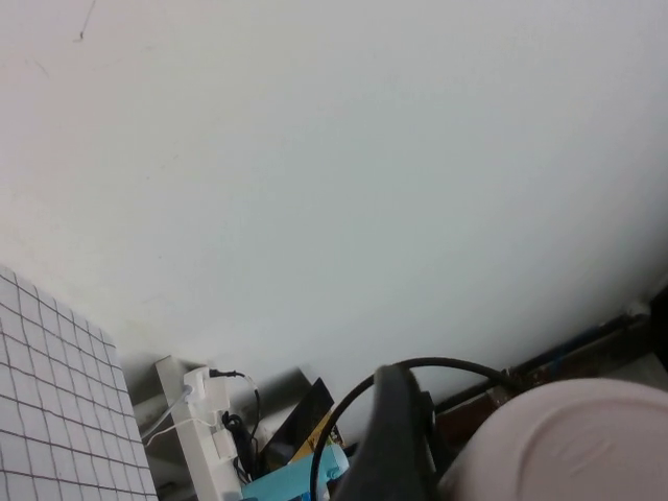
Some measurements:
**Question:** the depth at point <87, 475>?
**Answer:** Maybe 87.1 centimetres.

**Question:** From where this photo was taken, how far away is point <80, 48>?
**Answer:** Its depth is about 62.1 centimetres.

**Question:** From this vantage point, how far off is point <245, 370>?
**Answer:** 170.9 centimetres from the camera.

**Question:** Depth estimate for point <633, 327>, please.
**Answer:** Depth: 376.1 centimetres.

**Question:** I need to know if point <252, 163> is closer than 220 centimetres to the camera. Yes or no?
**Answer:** yes

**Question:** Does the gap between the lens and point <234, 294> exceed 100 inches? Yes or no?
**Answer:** no

